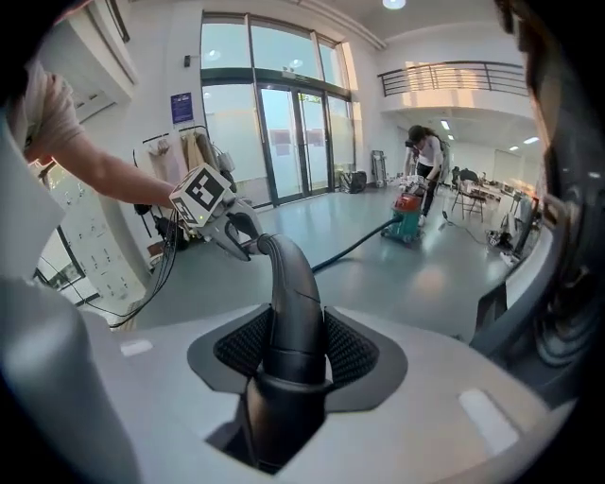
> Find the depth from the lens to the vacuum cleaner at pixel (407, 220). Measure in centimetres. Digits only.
111.0
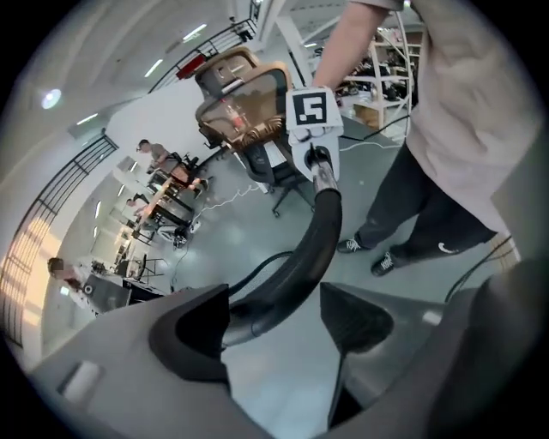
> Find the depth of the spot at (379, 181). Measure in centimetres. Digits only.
96.2
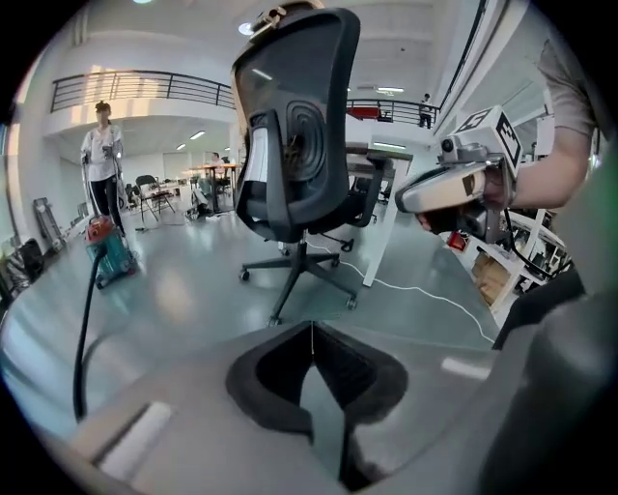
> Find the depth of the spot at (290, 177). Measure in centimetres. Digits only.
38.9
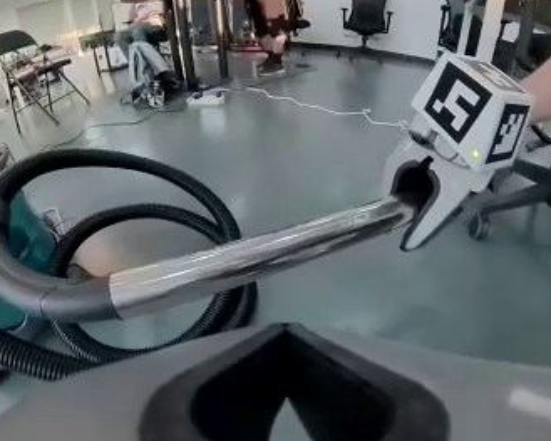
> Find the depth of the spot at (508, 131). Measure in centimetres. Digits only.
16.5
